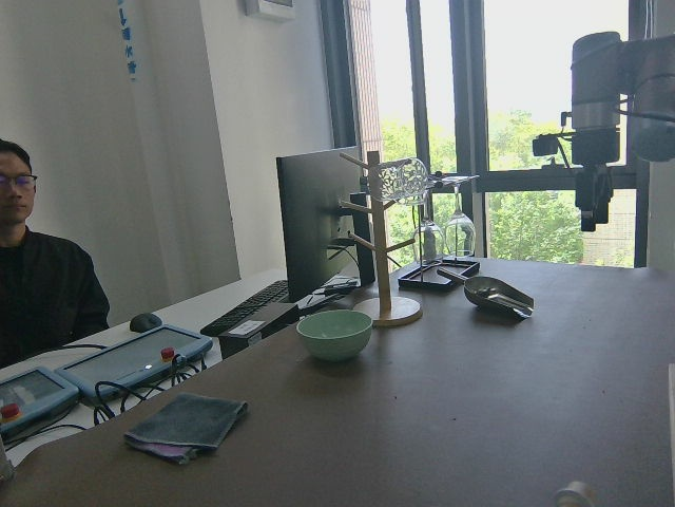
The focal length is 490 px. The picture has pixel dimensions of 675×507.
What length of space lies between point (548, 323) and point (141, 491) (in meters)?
0.720

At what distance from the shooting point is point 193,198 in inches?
101.09

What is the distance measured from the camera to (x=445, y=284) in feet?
3.764

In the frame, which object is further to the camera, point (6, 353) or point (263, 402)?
point (6, 353)

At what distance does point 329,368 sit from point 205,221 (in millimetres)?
1917

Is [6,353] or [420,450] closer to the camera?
[420,450]

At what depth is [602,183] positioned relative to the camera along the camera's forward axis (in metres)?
0.608

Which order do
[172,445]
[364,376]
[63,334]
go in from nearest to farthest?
1. [172,445]
2. [364,376]
3. [63,334]

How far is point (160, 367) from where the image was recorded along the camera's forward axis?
3.511ft

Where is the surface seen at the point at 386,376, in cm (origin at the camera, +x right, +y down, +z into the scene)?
(7.6, 18.8, 76.8)

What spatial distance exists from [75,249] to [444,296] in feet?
4.060

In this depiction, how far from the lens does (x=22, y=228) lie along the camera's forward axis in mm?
1483

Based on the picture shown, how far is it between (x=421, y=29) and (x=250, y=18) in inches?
57.52

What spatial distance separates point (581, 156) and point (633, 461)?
0.353 metres

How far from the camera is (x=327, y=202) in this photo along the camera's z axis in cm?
122.5

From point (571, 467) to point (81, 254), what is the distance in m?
1.601

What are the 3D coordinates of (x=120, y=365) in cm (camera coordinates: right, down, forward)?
(-48.8, 24.6, 110.1)

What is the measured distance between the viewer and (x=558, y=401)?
0.651 m

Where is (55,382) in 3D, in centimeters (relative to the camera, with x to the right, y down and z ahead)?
(-60.1, 26.9, 104.1)

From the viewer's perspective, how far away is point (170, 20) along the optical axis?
232.8 centimetres

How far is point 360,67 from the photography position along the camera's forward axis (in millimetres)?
3129

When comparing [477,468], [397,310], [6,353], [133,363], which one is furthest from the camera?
[6,353]

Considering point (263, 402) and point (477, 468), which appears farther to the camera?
point (263, 402)
